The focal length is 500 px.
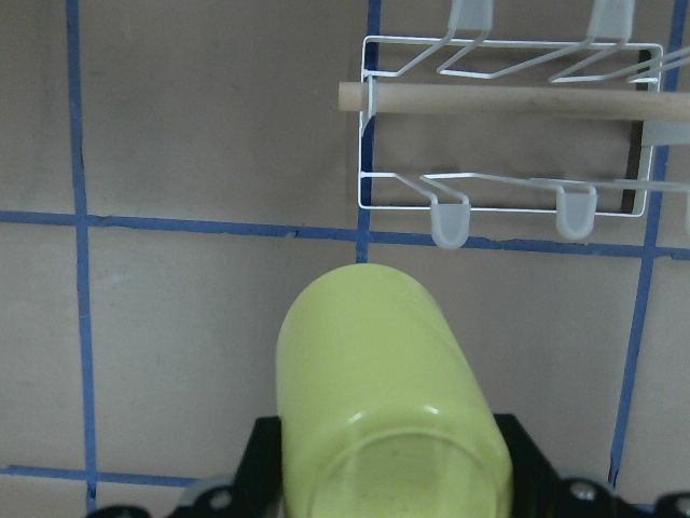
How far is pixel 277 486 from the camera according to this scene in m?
0.135

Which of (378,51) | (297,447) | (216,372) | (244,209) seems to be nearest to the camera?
(297,447)

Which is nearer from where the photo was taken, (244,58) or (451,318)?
(244,58)

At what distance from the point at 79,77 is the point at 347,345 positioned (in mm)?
376

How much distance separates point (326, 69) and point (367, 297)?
0.281m

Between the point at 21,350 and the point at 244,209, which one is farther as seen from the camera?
the point at 21,350

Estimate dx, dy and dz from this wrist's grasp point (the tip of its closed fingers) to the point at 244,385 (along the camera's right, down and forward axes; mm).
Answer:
(-103, 54, 287)

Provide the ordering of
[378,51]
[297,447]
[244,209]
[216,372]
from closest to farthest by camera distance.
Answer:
[297,447] < [378,51] < [244,209] < [216,372]

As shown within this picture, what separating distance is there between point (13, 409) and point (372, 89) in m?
0.448

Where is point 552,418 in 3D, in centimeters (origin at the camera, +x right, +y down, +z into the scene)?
(18.4, 14.0, 44.6)

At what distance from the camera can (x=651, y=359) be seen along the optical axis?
43.4 centimetres

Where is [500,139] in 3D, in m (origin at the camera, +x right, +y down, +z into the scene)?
(0.123, -0.097, 0.400)

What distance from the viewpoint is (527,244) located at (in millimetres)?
415

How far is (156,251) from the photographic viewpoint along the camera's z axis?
0.426m

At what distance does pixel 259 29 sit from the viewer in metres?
0.389

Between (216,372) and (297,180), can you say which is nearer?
(297,180)

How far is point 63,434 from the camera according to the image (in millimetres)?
462

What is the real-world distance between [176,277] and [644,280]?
39.6 centimetres

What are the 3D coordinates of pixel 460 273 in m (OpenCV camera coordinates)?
(0.097, 0.011, 0.422)

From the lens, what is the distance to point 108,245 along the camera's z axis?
16.77 inches

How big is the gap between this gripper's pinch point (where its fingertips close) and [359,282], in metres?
0.053

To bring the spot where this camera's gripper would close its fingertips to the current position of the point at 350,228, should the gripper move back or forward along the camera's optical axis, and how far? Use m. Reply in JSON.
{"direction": "forward", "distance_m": 0.257}

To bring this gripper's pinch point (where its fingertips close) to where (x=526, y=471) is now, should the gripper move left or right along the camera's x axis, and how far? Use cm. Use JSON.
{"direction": "right", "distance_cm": 3.1}

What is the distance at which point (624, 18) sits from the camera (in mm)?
236

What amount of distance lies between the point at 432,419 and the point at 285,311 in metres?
0.325

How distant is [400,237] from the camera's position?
418mm

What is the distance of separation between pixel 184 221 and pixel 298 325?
28.3 centimetres
